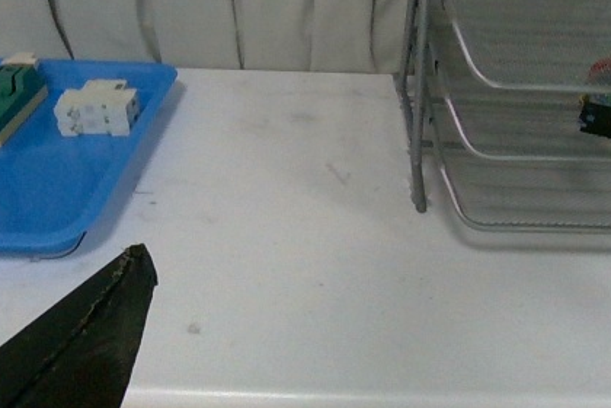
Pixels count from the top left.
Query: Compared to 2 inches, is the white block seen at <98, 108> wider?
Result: yes
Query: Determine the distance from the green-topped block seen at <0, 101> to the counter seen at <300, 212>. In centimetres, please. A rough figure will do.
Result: Straight line: 35 centimetres.
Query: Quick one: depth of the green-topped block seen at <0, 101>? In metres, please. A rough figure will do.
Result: Roughly 0.62 metres.
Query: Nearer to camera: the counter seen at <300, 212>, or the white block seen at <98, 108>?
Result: the counter
